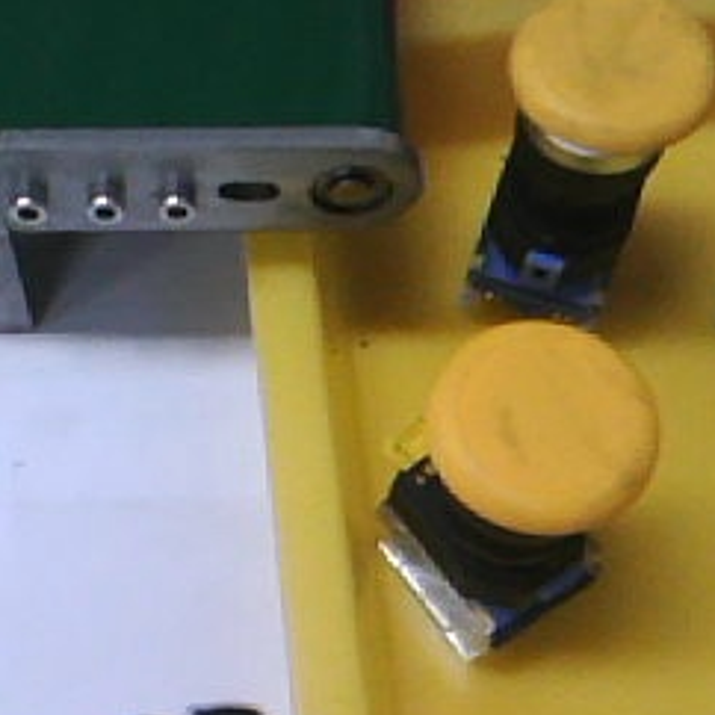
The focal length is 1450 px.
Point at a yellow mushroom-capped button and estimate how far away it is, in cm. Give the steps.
Position in the image: (545, 421)
Edges: (426, 428), (657, 428)
Apparent size = 657 − 426 = 231 px
Real size ≈ 3.7 cm
Depth = focal length × real size ÷ apparent size = 1450 × 3.7 ÷ 231 = 23.2 cm
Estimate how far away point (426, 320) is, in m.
0.332
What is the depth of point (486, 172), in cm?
34.8
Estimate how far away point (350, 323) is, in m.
0.332
